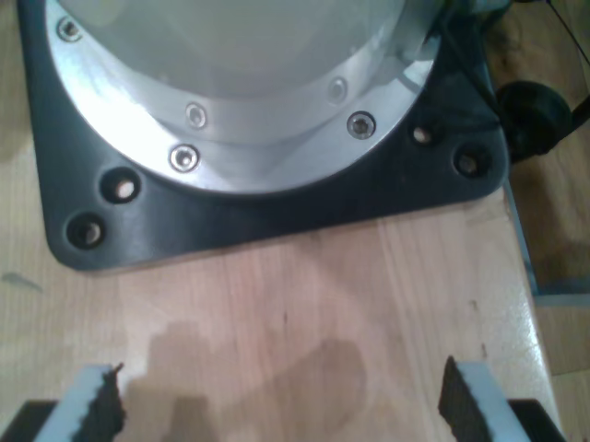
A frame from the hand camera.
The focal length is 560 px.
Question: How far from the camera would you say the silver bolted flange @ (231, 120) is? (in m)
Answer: It's 0.157 meters away.

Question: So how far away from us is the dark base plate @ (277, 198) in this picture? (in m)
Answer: The camera is 0.174 meters from the dark base plate @ (277, 198).

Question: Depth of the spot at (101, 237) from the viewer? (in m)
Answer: Depth: 0.174 meters.

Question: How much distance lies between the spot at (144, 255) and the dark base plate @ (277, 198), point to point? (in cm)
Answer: Roughly 4.4 centimeters.

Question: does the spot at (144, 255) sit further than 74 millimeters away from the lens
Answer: yes

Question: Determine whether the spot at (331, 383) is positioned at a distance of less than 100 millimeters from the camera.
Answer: no

